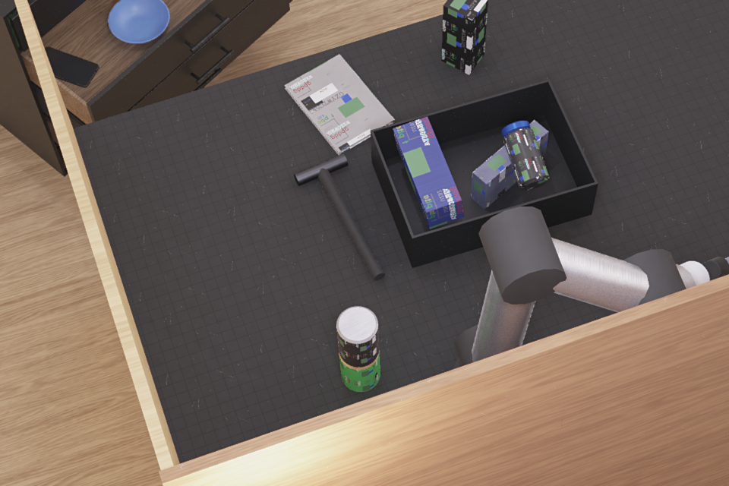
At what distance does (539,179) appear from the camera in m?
2.910

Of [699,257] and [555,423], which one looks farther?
[699,257]

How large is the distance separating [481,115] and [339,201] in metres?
0.340

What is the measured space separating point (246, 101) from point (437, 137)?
0.418 metres

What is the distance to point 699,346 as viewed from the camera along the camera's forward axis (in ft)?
8.047

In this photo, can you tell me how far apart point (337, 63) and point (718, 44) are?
81.5cm

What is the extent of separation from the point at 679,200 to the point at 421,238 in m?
0.550

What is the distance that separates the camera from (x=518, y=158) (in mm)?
2923

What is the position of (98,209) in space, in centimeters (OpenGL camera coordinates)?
(-53.5, 6.8, -302.9)

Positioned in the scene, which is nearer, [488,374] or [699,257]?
[488,374]

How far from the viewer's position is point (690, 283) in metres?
2.506

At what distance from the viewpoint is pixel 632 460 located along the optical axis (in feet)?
9.354

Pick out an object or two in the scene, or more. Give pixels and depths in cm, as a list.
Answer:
- book (339, 104): 315.3 cm
- can (358, 336): 266.0 cm

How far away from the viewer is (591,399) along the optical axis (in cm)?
248.5

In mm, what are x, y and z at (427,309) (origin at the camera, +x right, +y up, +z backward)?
(122, -129, -2927)

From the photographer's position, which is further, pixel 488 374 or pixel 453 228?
pixel 453 228

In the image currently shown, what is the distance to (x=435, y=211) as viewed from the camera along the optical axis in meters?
2.876

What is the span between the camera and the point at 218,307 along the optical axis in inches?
115.82
